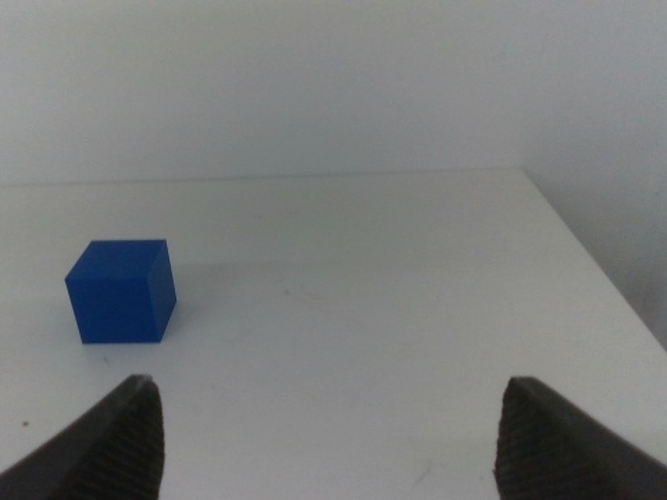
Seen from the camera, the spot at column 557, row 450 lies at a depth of 9.7 centimeters.
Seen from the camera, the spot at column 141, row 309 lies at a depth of 39.2 centimeters.
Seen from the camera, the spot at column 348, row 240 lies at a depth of 52.0 centimeters.
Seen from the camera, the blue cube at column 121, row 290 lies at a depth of 38.4 centimeters.
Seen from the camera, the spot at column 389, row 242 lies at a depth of 51.8 centimeters.
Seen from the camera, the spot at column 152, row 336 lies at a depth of 40.4 centimeters.
